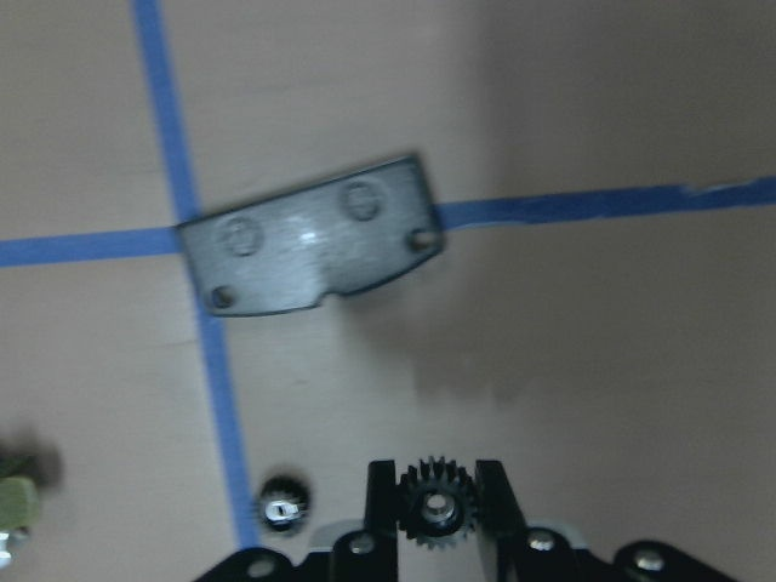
Operator: Please check if the bearing gear at [438, 494]'s width goes beyond 30 millimeters.
(A) Yes
(B) No
Robot: B
Operator: Find the distance between the bearing gear at [438, 494] and the camera.
(A) 139 millimeters
(B) 521 millimeters
(C) 269 millimeters
Robot: A
